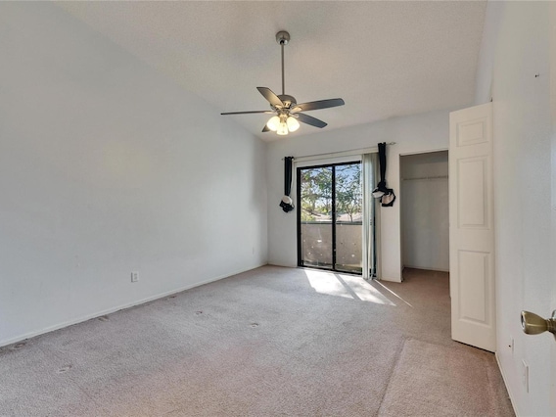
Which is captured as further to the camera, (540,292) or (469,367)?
(469,367)

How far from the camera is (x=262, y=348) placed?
2.30m

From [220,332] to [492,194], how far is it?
270 centimetres

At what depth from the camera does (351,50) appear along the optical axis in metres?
2.96

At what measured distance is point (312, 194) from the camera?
546 centimetres

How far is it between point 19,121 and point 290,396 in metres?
3.39

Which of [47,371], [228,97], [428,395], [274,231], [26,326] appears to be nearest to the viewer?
[428,395]

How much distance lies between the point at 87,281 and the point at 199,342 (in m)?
1.59

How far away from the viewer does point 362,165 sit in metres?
4.67

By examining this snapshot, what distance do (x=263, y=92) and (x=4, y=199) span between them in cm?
260

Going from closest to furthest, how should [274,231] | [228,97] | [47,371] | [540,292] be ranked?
[540,292]
[47,371]
[228,97]
[274,231]

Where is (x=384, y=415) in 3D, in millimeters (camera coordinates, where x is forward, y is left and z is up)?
(1549, -620, -1211)

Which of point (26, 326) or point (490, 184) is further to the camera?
point (26, 326)

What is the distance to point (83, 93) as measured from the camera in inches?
117

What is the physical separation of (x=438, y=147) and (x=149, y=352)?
4587 mm

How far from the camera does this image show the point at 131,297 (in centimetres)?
338

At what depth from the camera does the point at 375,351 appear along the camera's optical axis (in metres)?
2.24

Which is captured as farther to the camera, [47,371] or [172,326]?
[172,326]

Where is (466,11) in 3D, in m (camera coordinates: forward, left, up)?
(2.36, -1.67, 1.75)

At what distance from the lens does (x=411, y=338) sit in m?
2.46

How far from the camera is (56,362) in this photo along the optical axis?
2130 mm

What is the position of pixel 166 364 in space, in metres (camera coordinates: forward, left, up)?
(2.09, 0.89, -1.24)

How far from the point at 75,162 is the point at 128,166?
1.90 ft
